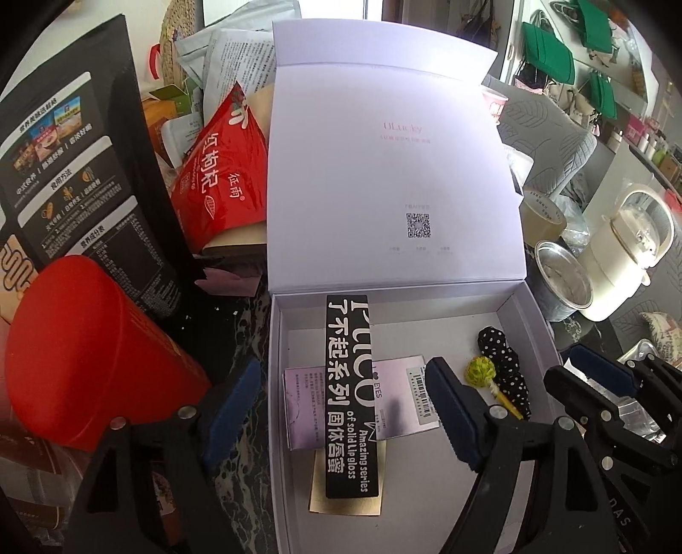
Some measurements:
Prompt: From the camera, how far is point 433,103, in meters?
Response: About 0.190m

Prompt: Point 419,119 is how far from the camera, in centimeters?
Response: About 18.8cm

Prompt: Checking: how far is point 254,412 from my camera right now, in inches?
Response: About 7.3in

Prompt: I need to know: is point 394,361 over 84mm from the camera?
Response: Yep

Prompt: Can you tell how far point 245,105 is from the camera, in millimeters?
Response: About 177mm

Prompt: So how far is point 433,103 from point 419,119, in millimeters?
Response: About 32mm

